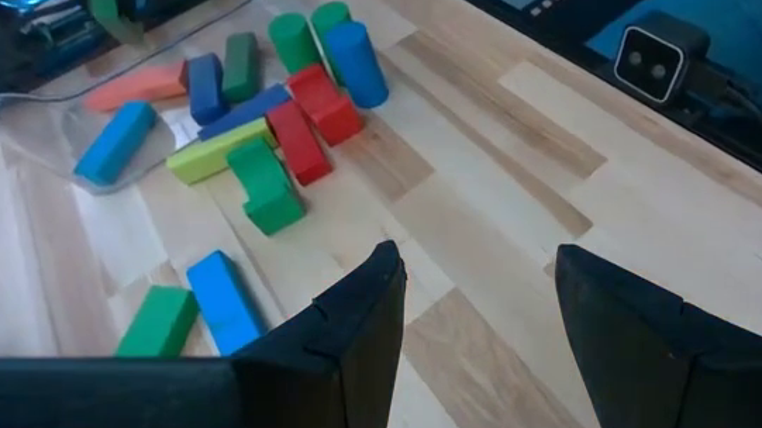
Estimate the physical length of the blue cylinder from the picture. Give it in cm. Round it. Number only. 6
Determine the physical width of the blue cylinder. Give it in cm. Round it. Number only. 3
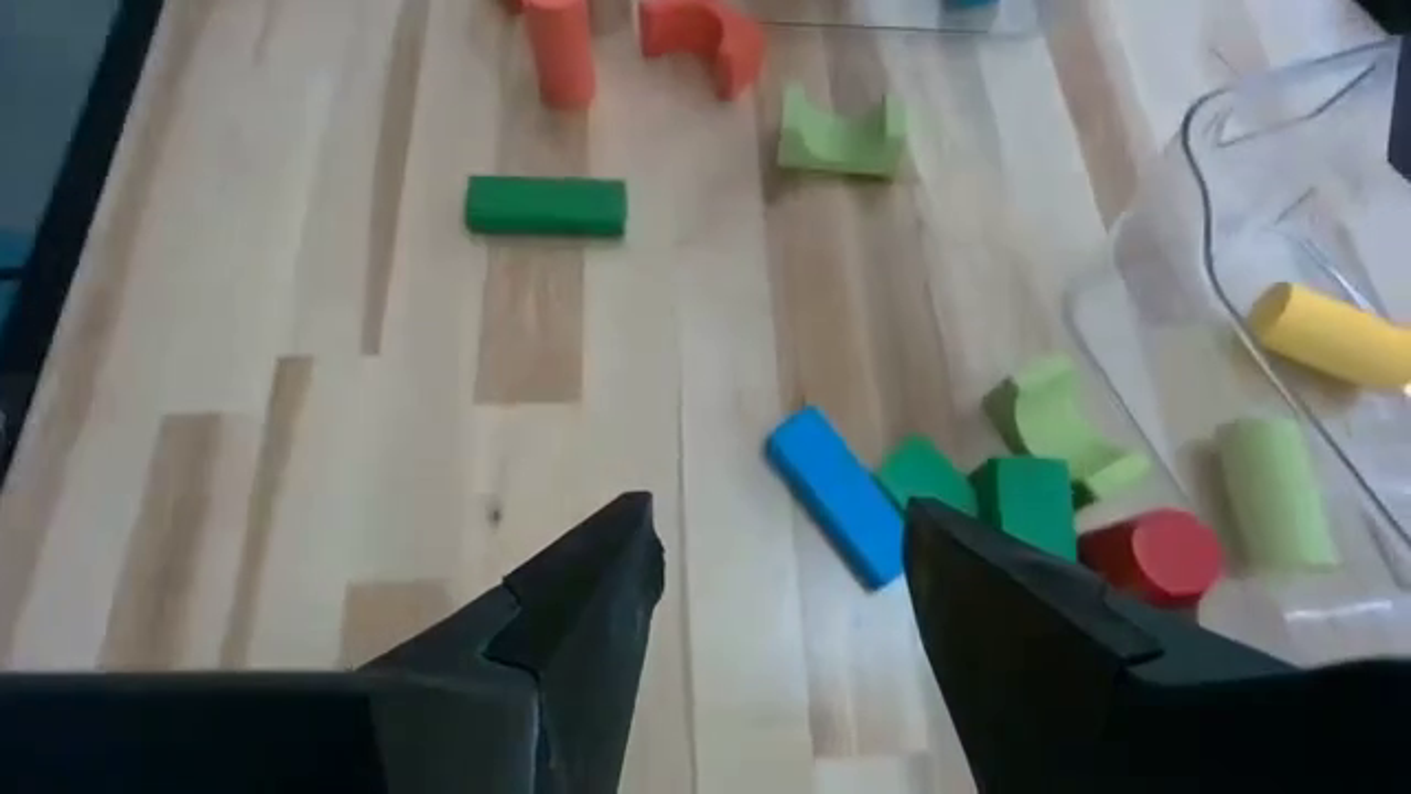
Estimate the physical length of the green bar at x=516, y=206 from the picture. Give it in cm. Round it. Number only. 7
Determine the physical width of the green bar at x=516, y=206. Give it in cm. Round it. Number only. 3
